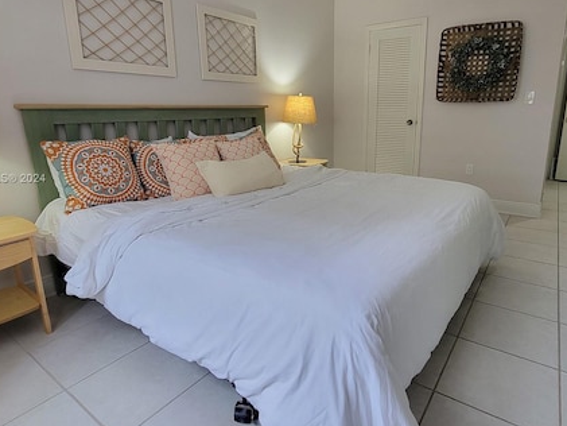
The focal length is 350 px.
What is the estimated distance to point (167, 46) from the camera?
253cm

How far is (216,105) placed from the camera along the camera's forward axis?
9.62 feet

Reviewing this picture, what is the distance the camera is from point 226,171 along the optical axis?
213 centimetres

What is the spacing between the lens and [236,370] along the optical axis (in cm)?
122

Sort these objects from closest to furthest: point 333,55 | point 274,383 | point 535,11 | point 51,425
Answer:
point 274,383 → point 51,425 → point 535,11 → point 333,55

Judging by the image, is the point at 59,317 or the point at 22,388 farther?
the point at 59,317

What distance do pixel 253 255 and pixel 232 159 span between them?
1.23 metres

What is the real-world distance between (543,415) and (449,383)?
0.33 metres

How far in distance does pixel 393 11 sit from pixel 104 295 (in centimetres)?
390

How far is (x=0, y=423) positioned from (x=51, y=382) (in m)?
0.21

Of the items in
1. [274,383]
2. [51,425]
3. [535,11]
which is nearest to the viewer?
[274,383]

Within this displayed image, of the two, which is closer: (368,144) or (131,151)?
(131,151)

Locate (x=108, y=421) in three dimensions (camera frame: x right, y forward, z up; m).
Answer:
(-0.66, 1.46, -0.78)

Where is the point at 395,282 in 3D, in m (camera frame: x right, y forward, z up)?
(0.36, 1.12, -0.22)

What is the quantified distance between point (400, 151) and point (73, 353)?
11.9ft

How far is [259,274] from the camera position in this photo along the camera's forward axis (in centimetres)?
119

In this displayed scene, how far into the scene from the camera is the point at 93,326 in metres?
2.03

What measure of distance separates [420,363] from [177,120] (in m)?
2.29

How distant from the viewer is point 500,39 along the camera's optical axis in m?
3.09

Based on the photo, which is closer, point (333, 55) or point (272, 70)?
point (272, 70)

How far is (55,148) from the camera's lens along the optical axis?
6.71ft

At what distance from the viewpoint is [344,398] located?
981 mm

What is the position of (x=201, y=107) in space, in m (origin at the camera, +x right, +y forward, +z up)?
(-0.66, 2.80, 0.87)
